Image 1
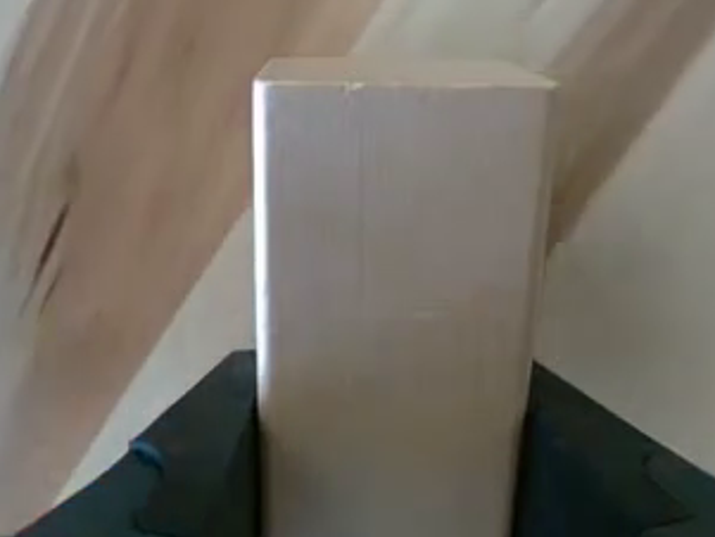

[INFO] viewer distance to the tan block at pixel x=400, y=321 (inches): 3
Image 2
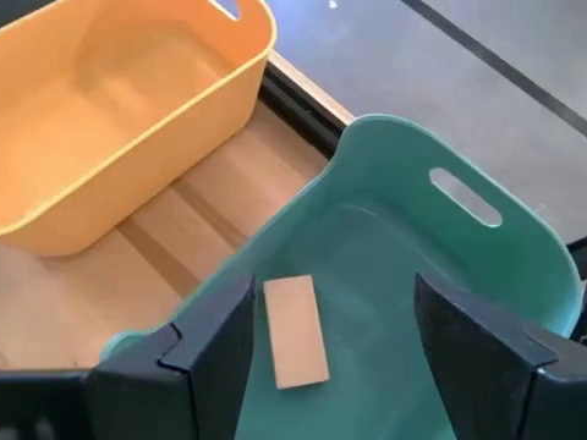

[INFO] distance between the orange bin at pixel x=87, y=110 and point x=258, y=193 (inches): 5
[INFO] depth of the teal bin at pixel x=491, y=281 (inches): 9
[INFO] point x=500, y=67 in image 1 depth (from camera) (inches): 4
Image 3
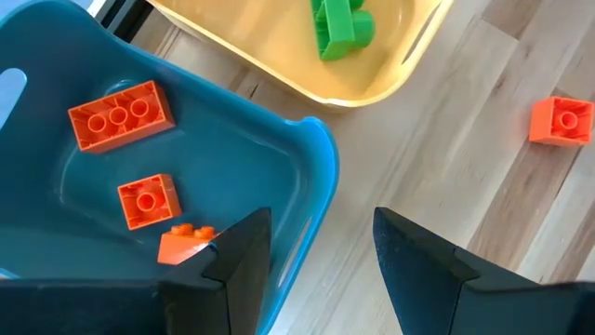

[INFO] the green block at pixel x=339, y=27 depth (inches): 8
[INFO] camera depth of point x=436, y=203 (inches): 10
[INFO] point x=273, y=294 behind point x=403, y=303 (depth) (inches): 3
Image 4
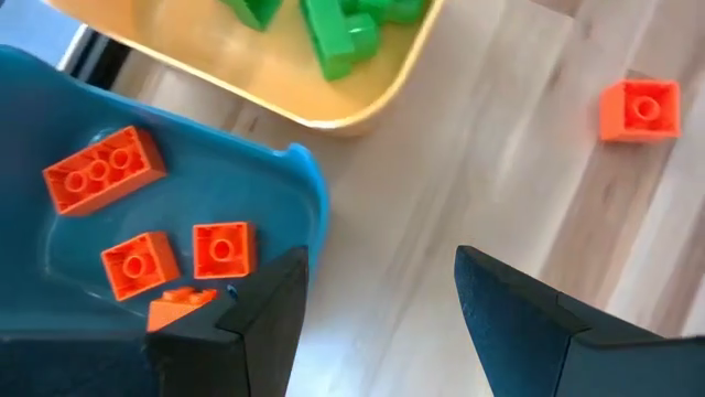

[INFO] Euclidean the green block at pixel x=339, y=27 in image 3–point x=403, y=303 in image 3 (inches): 8
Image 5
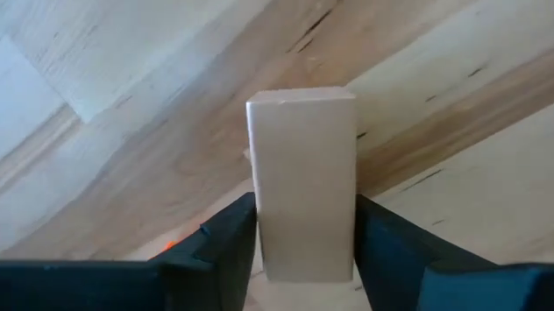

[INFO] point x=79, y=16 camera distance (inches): 4
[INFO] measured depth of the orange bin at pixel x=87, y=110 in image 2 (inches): 11
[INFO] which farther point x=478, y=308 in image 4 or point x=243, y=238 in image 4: point x=243, y=238 in image 4
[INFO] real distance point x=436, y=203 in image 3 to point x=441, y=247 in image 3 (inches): 7
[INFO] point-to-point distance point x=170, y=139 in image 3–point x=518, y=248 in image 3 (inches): 11
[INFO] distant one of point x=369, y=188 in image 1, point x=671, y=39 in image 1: point x=671, y=39 in image 1
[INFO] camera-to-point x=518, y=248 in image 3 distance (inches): 9
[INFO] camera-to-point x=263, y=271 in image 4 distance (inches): 3
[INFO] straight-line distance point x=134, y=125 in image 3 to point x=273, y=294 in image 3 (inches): 6
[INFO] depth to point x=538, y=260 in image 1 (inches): 3
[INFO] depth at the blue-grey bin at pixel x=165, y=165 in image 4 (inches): 9
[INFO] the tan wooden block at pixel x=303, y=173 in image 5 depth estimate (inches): 3
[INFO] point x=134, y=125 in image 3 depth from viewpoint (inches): 9
